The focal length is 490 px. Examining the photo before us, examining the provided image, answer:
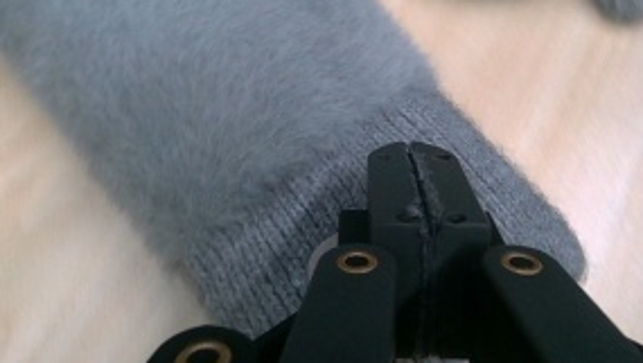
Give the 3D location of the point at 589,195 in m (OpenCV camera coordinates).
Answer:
(0.082, 0.004, 0.143)

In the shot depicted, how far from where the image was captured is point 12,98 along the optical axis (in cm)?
15.0

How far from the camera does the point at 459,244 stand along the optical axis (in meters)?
0.08

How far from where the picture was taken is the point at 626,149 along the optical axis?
148mm

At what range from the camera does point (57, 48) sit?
0.13 m

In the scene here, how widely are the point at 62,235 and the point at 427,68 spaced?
0.11m

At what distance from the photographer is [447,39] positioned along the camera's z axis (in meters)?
0.16

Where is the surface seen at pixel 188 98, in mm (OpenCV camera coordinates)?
(-36, -23, 137)

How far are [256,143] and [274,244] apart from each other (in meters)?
0.03

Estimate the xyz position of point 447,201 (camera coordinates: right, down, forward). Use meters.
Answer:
(0.022, 0.004, 0.085)

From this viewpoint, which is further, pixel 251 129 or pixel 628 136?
pixel 628 136

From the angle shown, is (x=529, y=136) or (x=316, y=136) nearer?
(x=316, y=136)

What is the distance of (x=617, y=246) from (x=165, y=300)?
0.13 m

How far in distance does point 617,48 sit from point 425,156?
10.8cm

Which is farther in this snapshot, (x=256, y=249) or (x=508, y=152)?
(x=508, y=152)

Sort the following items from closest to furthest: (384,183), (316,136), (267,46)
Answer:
(384,183)
(316,136)
(267,46)

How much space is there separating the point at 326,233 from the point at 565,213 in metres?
0.08

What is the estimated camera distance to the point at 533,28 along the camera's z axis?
0.533ft

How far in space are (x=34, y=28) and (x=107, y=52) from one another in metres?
0.02

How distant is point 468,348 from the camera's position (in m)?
0.08

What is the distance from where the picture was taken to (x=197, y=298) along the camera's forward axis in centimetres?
11.7

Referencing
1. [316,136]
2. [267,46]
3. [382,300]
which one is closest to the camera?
[382,300]

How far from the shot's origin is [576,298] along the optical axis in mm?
63
